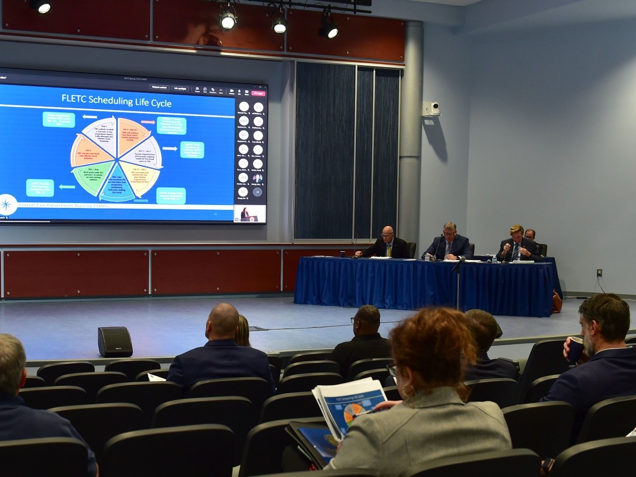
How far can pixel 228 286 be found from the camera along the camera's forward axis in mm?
9836

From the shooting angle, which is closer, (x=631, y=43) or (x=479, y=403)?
(x=479, y=403)

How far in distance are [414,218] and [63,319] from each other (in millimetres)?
5520

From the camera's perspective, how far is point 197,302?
9219mm

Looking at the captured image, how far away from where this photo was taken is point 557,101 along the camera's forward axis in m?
10.8

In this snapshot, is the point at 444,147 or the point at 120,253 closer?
the point at 120,253

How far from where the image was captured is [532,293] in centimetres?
800

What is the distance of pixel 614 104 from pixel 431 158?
276cm

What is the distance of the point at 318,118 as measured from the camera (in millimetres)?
10096

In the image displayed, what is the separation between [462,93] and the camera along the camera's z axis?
11229 millimetres

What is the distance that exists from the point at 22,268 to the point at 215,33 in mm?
4049

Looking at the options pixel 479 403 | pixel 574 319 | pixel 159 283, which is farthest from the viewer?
pixel 159 283

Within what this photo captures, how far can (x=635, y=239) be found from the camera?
1011 cm

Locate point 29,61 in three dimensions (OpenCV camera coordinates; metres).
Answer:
(-3.71, -2.27, 8.78)

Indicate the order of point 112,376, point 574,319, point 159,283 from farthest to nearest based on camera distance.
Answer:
point 159,283
point 574,319
point 112,376

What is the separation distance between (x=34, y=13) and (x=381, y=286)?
5525 millimetres

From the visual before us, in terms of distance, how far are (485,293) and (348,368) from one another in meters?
4.58

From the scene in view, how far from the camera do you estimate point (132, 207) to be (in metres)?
9.27

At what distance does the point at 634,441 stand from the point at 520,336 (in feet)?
16.5

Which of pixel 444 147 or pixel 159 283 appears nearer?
pixel 159 283

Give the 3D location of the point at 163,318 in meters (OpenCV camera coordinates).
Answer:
(-1.72, 0.90, 7.65)

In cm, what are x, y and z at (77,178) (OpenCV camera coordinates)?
(-313, -79, 893)

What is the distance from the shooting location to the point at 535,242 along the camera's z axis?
9.29 metres
